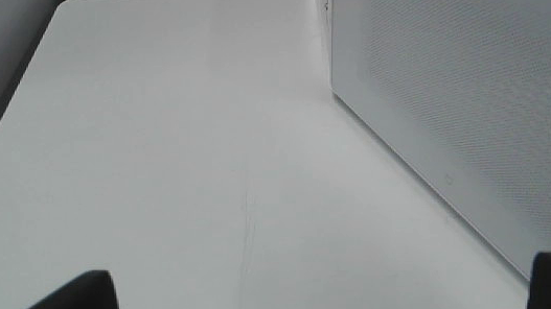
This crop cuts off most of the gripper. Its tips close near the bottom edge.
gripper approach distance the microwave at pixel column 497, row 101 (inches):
9.4
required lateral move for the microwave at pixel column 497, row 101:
right
